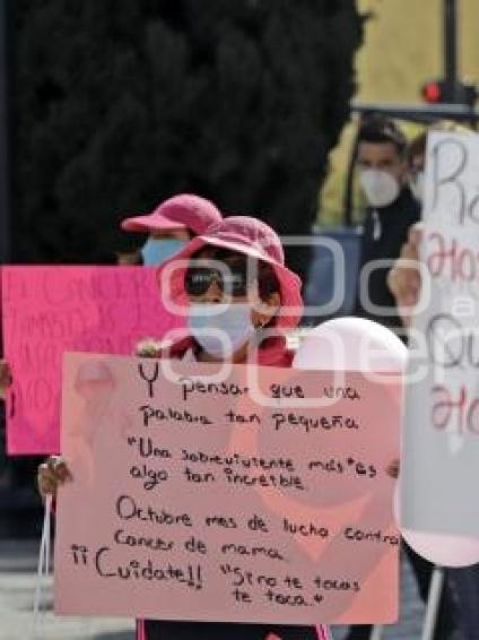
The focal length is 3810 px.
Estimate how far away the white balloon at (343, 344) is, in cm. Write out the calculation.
Edge pixels: (298, 343), (407, 348)
Actual size ≈ 21.9 cm
Size in pixels = √((407 − 298)² + (348 − 343)²) = 109 px
Depth = focal length × actual size ÷ size in pixels = 3810 × 21.9 ÷ 109 = 765.5 cm
